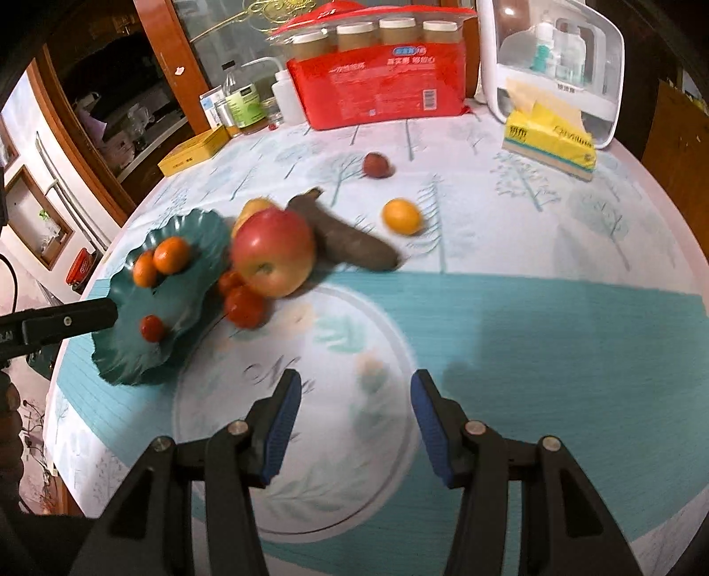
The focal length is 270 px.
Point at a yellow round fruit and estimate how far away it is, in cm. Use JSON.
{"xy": [402, 216], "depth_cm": 21.6}
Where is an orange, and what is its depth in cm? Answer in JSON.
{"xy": [171, 258], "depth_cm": 24.6}
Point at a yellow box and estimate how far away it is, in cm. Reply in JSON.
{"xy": [203, 146], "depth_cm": 45.8}
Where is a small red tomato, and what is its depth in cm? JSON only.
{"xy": [153, 331], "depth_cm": 21.2}
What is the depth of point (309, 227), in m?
0.201
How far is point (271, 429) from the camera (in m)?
0.078
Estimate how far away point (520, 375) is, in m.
0.153
